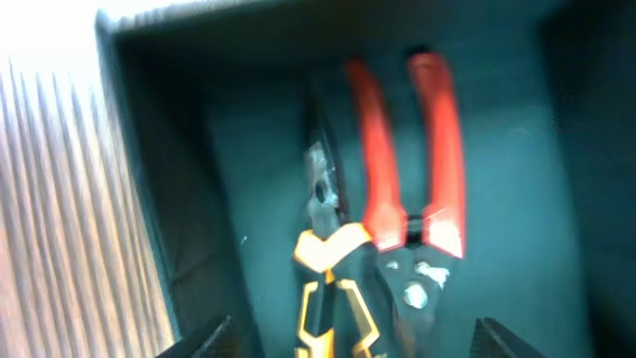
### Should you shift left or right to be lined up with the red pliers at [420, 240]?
right

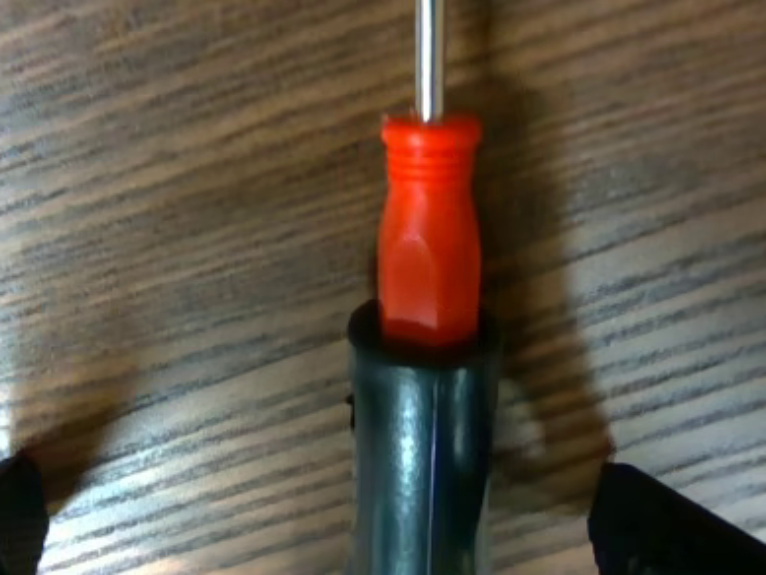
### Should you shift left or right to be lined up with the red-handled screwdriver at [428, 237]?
right

